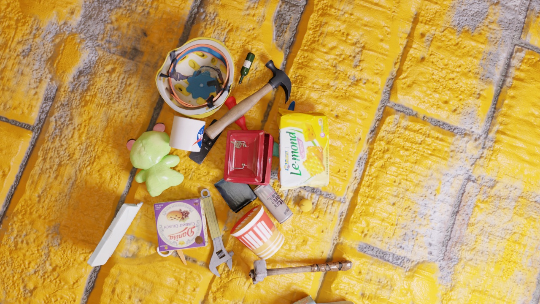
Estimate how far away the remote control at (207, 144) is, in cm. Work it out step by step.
Edges: (217, 120), (191, 159)
Actual size across the view ~ 14.6 cm
Size in the image = sqrt((217 - 191)**2 + (159 - 120)**2) = 47 px
Focal length ~ 390 px
Depth = focal length * actual size / size in the image = 390 * 14.6 / 47 = 121.1 cm
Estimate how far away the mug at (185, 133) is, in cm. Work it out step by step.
Edges: (190, 118), (183, 150)
Actual size across the view ~ 9.7 cm
Size in the image = sqrt((190 - 183)**2 + (150 - 118)**2) = 33 px
Depth = focal length * actual size / size in the image = 390 * 9.7 / 33 = 114.6 cm
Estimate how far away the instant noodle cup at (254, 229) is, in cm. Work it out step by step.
Edges: (242, 216), (275, 252)
Actual size across the view ~ 14.6 cm
Size in the image = sqrt((275 - 242)**2 + (252 - 216)**2) = 49 px
Depth = focal length * actual size / size in the image = 390 * 14.6 / 49 = 116.2 cm
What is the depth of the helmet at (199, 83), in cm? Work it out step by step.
Edges: (195, 38), (195, 118)
Actual size across the view ~ 23.9 cm
Size in the image = 118 - 38 = 80 px
Depth = focal length * actual size / size in the image = 390 * 23.9 / 80 = 116.5 cm
